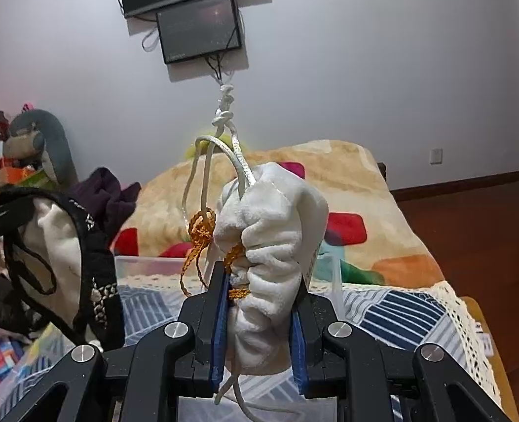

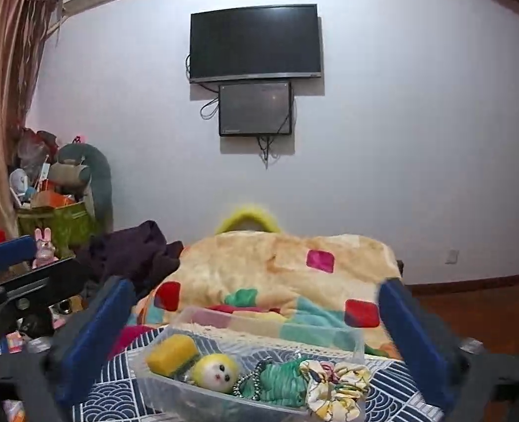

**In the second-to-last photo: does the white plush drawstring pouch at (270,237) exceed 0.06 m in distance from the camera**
yep

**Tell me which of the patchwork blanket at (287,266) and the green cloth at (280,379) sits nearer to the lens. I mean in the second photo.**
the green cloth

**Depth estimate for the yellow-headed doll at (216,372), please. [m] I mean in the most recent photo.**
approximately 0.29 m

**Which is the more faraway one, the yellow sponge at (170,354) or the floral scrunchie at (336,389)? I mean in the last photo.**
the yellow sponge

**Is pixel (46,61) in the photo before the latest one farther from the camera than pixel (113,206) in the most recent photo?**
nope

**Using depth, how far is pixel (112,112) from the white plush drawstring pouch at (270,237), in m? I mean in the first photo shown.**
approximately 1.73 m

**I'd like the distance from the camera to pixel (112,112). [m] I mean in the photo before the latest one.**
approximately 1.51 m

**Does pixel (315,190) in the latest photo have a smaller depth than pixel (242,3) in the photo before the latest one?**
nope

